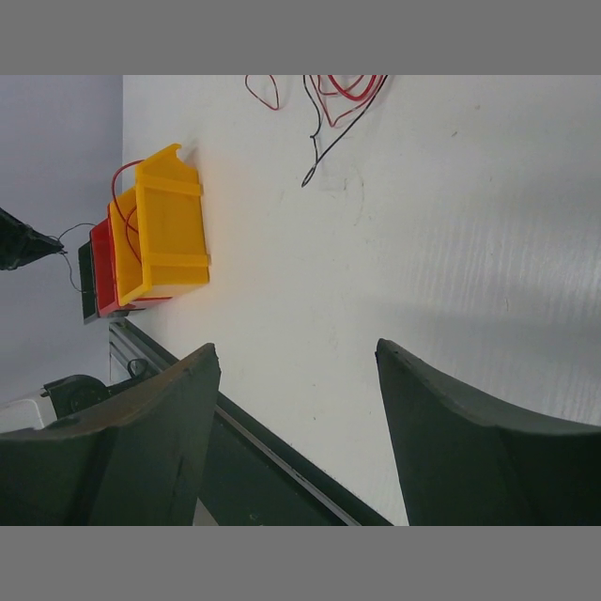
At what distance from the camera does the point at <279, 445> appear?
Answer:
35.3 centimetres
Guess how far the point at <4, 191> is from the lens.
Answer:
65.1 centimetres
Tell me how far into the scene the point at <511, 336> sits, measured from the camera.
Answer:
19.0 centimetres
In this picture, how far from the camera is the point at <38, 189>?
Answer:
68.1 centimetres
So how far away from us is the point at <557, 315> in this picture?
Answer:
17.4 centimetres
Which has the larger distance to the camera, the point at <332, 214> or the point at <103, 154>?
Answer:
the point at <103, 154>
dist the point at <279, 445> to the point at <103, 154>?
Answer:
70.0 centimetres
